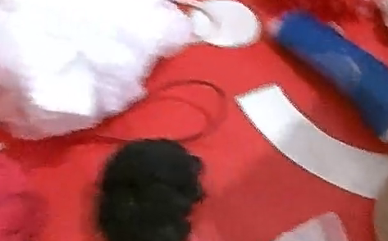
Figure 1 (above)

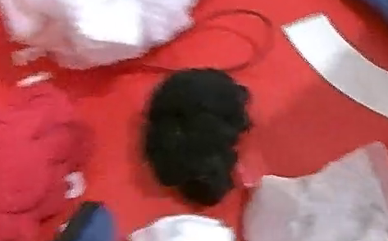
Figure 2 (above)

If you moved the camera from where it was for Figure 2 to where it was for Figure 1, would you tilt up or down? up
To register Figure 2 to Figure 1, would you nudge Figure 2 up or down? down
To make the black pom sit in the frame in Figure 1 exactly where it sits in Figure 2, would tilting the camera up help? no
